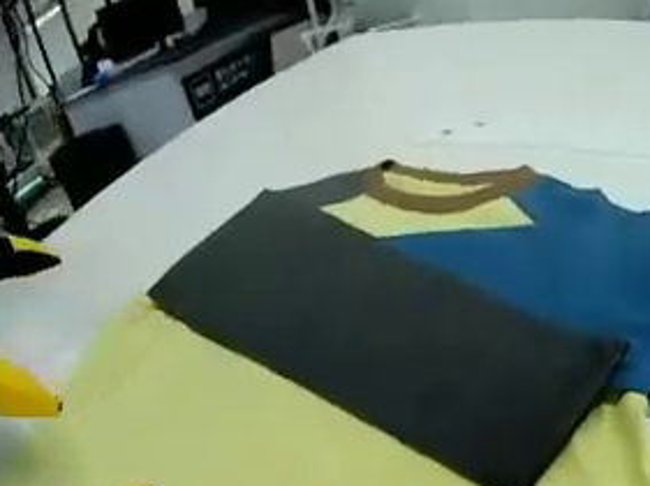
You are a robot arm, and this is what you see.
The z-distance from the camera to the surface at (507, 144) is 40.8 centimeters.
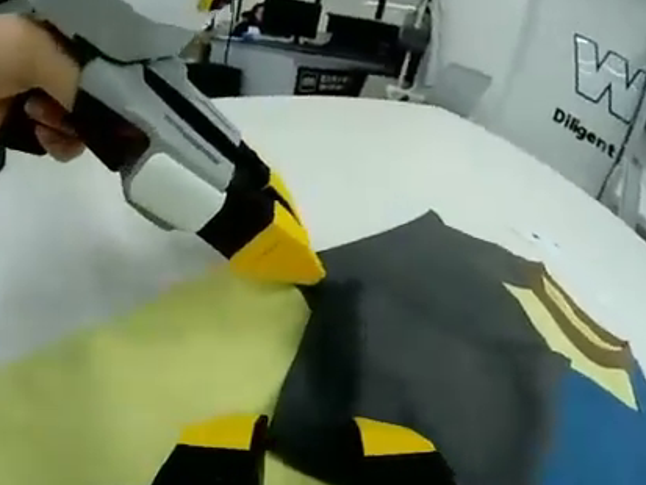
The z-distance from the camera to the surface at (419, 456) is 7.6 centimeters.
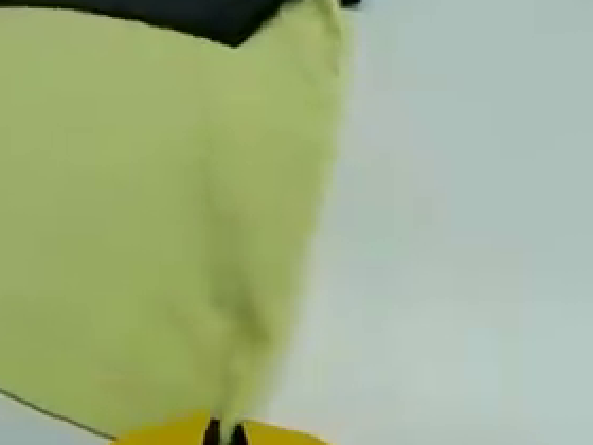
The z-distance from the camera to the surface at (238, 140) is 17.6 centimeters.
